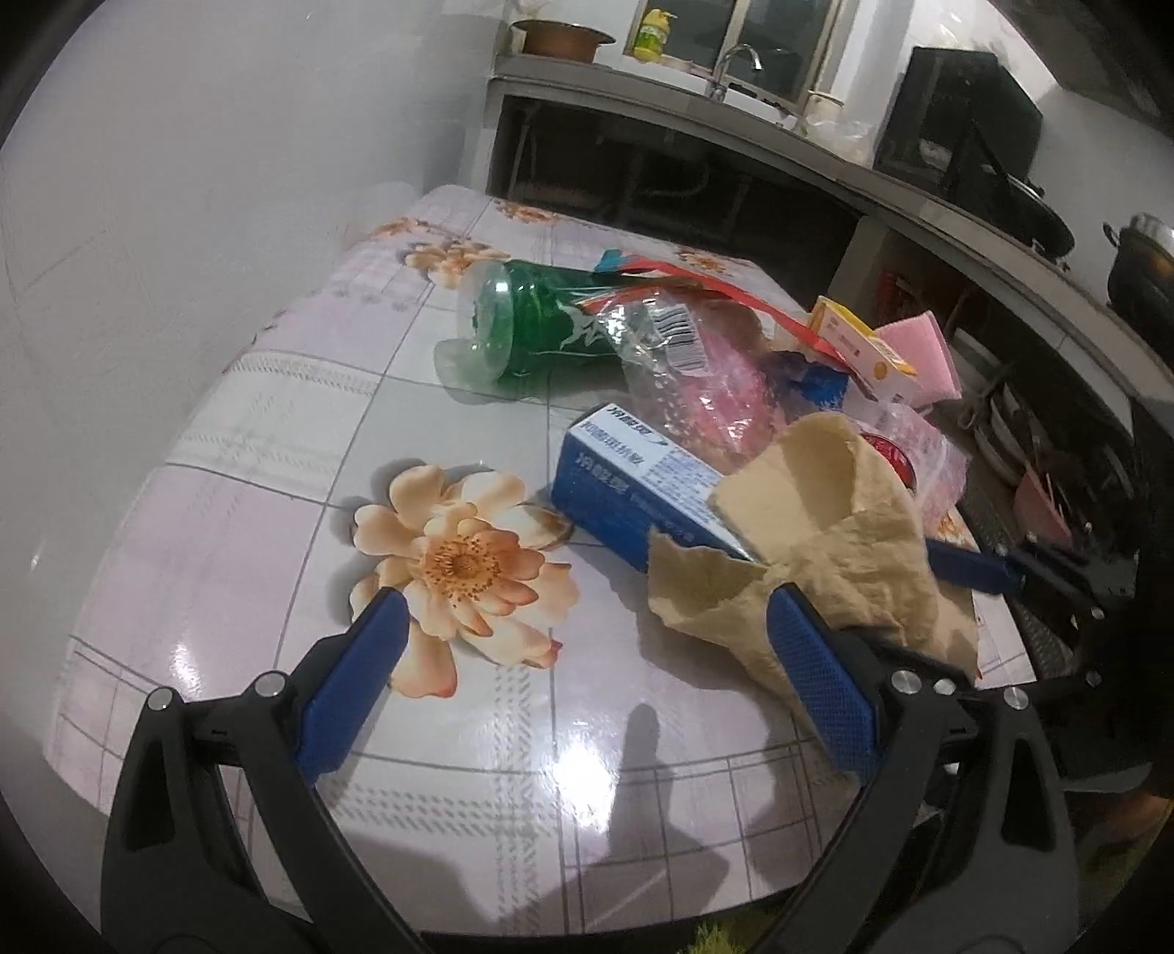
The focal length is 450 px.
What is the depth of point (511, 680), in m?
0.145
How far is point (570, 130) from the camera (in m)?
1.177
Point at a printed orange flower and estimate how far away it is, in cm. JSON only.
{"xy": [462, 548], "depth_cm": 17.9}
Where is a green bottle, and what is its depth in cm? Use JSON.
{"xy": [523, 323], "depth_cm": 22.5}
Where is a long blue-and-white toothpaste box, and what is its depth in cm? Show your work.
Pixel: (625, 481)
Edges: (563, 442), (718, 548)
Apparent span = sqrt((718 - 563)^2 + (548 - 442)^2) = 188 px
True span ≈ 7.3 cm
Depth = focal length * true span / apparent span = 450 * 7.3 / 188 = 17.5 cm
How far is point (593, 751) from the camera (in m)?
0.133
